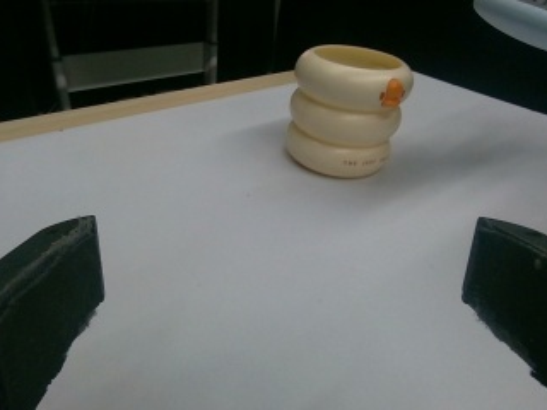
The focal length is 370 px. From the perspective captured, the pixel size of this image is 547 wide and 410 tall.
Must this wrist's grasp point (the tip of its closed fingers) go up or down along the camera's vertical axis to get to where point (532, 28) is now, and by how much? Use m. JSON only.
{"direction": "up", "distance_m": 0.118}

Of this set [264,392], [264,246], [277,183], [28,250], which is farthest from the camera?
[277,183]

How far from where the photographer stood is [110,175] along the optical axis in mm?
312

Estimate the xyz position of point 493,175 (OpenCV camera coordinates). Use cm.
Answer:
(22.7, -3.1, 39.9)

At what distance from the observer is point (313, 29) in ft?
5.071

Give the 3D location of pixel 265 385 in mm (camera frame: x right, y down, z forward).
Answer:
(-4, 89, 183)

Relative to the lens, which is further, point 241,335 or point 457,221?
point 457,221

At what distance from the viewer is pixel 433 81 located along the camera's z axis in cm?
65.3

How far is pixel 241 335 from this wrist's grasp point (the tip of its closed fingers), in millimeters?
113

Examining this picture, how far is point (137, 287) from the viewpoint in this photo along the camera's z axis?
0.220 meters

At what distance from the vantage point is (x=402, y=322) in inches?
8.93

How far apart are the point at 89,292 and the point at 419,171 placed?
0.361 meters

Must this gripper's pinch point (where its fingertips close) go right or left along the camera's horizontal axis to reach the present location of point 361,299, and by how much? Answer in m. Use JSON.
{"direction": "right", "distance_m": 0.053}

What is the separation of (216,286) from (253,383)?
0.065 meters

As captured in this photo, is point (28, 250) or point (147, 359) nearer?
point (28, 250)

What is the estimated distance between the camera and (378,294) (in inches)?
9.52

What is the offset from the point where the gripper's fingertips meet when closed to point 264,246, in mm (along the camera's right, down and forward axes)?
(-9, 22, 150)

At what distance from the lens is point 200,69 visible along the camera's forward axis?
186.9 centimetres

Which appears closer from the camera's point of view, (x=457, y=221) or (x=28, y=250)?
(x=28, y=250)

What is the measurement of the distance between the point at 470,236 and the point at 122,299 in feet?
0.869

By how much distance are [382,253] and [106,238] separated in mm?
196

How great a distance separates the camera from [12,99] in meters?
1.214

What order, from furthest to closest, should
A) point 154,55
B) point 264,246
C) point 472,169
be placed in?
1. point 154,55
2. point 472,169
3. point 264,246

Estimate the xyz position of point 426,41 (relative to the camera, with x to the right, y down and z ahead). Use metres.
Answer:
(0.491, -0.527, 1.225)

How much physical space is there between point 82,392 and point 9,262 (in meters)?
0.137

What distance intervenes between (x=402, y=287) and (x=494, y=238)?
17.7 centimetres

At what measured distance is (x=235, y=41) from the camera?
2157mm
